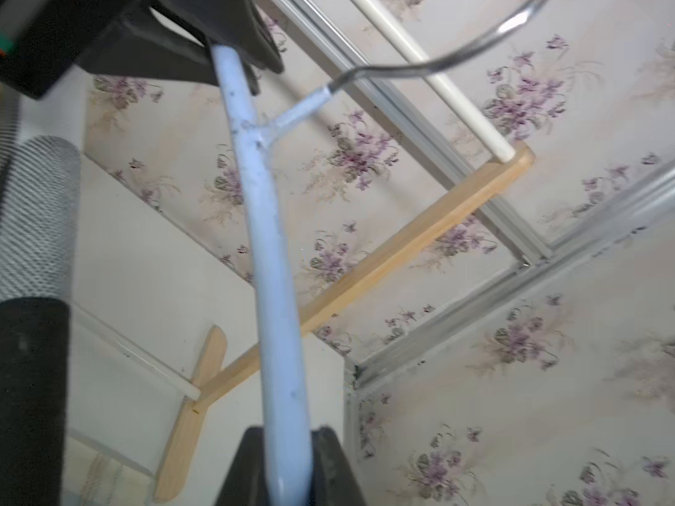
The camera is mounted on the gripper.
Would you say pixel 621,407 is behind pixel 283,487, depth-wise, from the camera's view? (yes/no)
yes
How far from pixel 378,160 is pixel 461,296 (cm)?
28.9 centimetres
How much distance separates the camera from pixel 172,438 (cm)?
48.0 centimetres
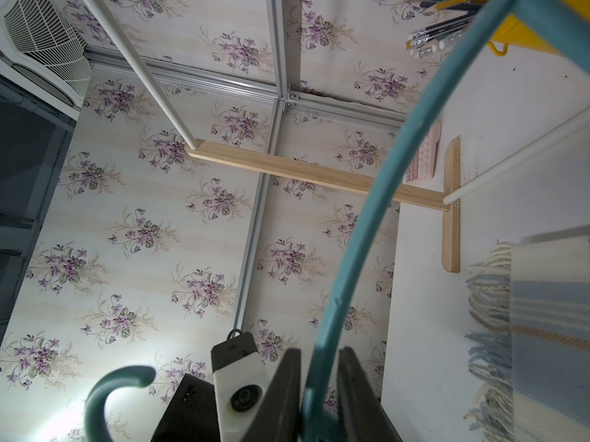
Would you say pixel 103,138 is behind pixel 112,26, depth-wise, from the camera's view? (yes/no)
yes
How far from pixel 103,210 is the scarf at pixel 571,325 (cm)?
92.0 centimetres
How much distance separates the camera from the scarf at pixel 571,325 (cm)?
19.2 centimetres
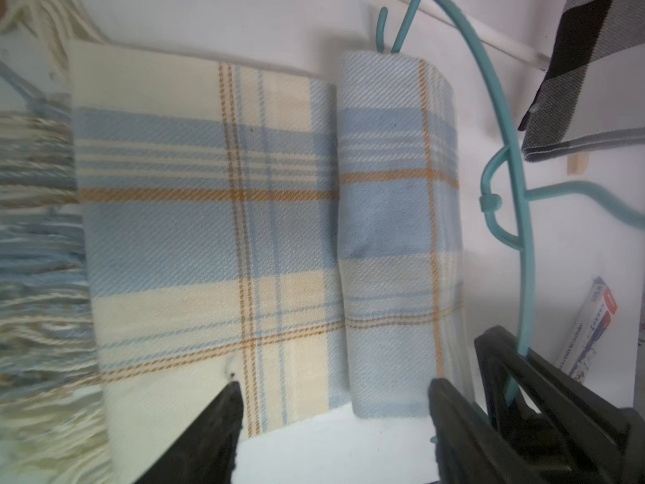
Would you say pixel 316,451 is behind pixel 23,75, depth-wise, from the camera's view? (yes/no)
yes
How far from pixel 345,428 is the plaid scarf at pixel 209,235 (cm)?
20.0 centimetres
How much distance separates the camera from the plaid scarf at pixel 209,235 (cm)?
19.2 centimetres
